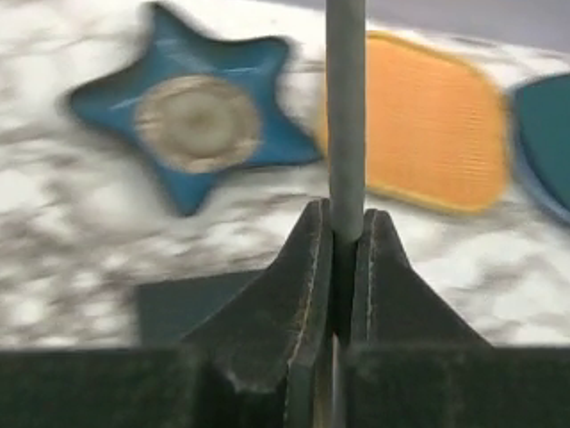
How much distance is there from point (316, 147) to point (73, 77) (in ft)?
0.726

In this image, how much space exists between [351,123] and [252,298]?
34 millimetres

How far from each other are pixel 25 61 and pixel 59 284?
0.209m

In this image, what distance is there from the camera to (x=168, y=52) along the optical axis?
64.7cm

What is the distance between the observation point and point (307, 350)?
0.081 meters

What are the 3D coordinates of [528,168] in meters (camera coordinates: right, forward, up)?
(0.248, 0.685, 0.045)

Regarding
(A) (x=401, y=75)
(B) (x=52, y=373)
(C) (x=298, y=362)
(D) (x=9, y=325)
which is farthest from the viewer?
(A) (x=401, y=75)

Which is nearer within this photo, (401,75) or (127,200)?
(127,200)

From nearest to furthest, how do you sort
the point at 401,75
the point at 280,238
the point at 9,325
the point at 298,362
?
the point at 298,362
the point at 9,325
the point at 280,238
the point at 401,75

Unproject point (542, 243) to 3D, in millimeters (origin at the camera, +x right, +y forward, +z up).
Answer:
(257, 677, -30)

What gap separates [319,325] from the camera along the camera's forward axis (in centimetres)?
9.1

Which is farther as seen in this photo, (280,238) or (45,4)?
(45,4)

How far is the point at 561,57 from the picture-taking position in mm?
819

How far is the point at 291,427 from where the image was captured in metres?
0.057

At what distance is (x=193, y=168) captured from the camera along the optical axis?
605mm

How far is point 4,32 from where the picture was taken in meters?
0.640

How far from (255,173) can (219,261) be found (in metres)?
0.091

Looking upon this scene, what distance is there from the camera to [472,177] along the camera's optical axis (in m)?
0.674

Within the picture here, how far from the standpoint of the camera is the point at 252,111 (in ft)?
2.147

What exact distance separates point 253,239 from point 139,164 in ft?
0.379

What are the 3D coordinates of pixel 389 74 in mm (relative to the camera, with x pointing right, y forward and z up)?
(108, 711, 146)

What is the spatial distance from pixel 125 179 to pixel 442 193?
0.935ft

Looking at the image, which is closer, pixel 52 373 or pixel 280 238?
pixel 52 373
